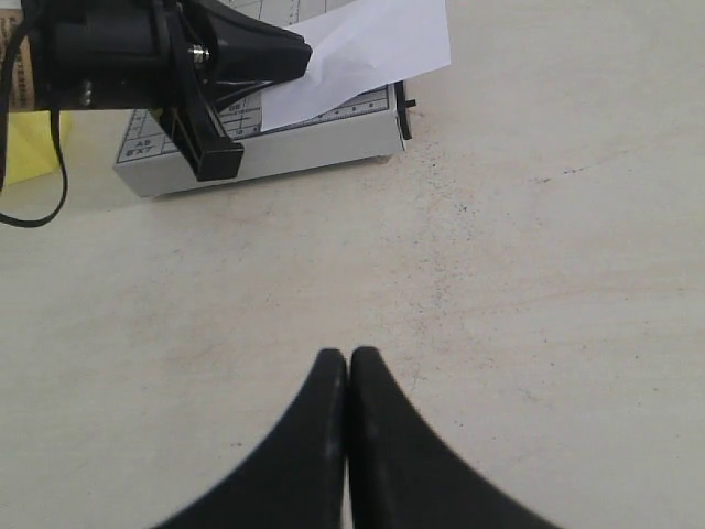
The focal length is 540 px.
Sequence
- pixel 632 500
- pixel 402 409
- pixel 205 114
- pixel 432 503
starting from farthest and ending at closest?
1. pixel 205 114
2. pixel 632 500
3. pixel 402 409
4. pixel 432 503

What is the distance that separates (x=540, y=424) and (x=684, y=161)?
0.16 m

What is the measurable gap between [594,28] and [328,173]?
0.20 metres

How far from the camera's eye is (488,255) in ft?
0.91

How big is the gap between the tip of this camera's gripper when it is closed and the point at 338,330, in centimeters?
15.3

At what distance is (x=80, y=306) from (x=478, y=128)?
0.859 ft

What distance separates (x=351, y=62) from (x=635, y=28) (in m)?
0.18

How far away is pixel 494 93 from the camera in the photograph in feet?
1.13

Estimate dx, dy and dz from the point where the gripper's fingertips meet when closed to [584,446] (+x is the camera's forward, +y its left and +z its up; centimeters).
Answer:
(9.4, -9.2, -4.9)

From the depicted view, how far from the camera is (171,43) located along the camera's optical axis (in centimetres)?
25.9

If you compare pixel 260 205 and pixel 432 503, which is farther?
pixel 260 205

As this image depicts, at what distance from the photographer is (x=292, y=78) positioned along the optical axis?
330 mm

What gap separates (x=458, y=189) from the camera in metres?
0.31

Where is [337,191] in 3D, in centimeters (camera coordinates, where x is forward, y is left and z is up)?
(32.9, 0.8, 3.0)

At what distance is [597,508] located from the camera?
0.662 ft

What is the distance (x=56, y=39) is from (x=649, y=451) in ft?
0.98

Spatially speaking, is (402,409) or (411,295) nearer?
(402,409)

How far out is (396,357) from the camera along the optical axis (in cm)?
25.6

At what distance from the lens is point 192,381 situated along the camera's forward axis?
277 mm

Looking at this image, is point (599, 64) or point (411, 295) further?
point (599, 64)

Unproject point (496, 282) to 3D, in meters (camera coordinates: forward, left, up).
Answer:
(0.266, -0.071, -0.020)

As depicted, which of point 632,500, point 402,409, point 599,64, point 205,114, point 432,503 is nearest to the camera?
point 432,503

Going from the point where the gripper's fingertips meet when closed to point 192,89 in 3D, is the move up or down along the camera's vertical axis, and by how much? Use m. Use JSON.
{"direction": "up", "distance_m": 0.103}

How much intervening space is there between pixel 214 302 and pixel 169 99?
0.362 feet

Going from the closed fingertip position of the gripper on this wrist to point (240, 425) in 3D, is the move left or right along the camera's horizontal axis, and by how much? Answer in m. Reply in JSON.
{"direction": "left", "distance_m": 0.051}

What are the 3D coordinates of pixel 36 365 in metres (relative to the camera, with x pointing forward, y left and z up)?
(0.310, 0.177, -0.070)

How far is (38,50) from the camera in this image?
24.5 cm
